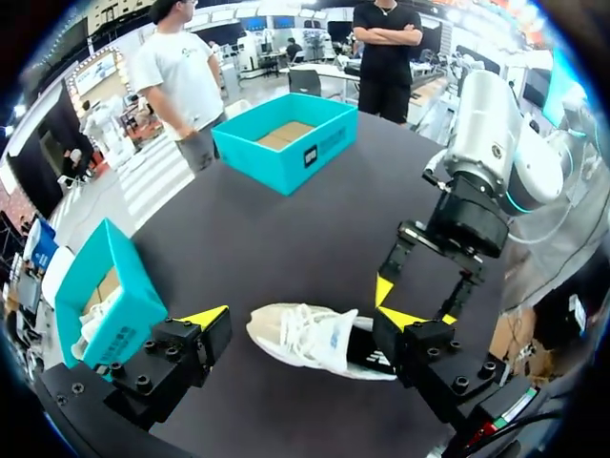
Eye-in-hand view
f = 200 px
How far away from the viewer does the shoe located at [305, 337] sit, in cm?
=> 24.9 centimetres
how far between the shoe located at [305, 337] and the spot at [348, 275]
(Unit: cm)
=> 17.7 centimetres
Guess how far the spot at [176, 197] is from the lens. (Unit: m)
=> 0.556 metres
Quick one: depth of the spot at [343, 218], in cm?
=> 47.0 centimetres
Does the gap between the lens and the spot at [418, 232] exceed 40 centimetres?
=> No
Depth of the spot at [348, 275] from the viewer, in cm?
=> 39.2 centimetres
